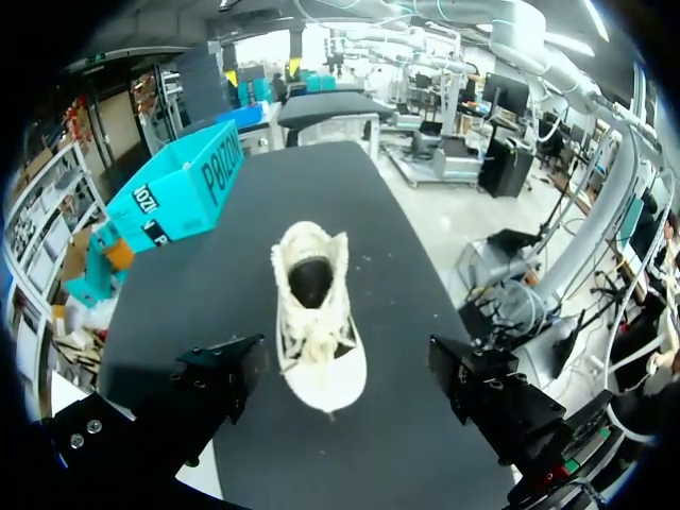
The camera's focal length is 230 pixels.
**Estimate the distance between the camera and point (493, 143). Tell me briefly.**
Close to 157.8 centimeters.

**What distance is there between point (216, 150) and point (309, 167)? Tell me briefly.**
My estimate is 26.5 centimeters.

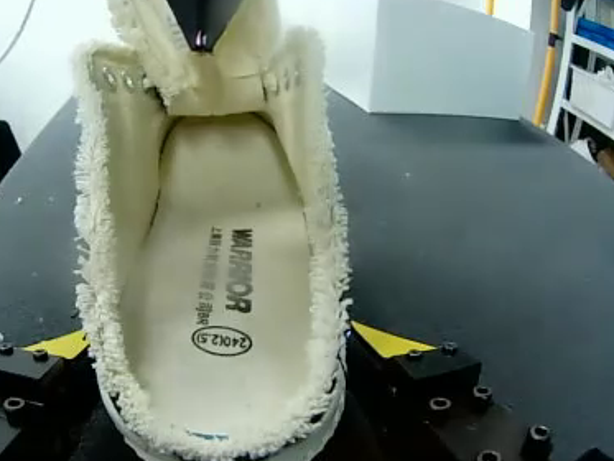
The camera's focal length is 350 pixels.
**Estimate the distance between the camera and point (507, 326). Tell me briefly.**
Close to 14.5 centimeters.

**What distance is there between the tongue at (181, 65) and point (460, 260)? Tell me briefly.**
My estimate is 17.5 centimeters.

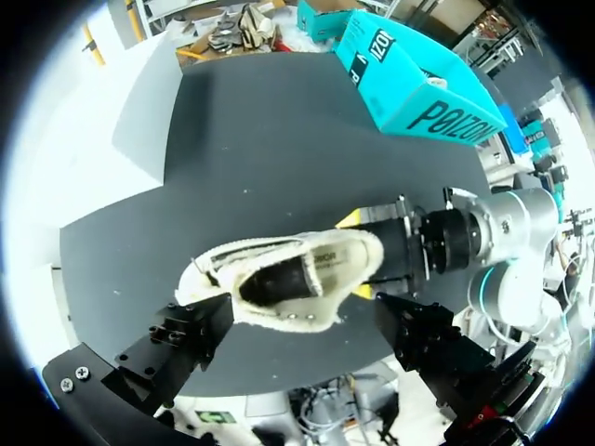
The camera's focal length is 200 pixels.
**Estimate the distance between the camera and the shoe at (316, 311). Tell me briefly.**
Close to 19.2 centimeters.

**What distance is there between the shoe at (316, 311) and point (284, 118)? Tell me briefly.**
My estimate is 29.9 centimeters.

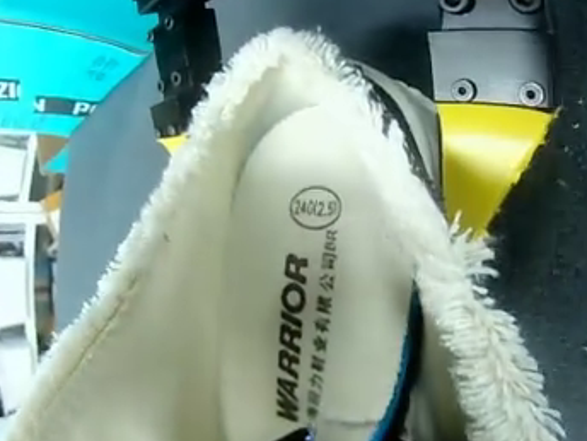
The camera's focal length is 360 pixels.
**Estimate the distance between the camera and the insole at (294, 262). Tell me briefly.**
Close to 9.8 centimeters.

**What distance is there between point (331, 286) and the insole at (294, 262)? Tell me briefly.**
My estimate is 1.3 centimeters.

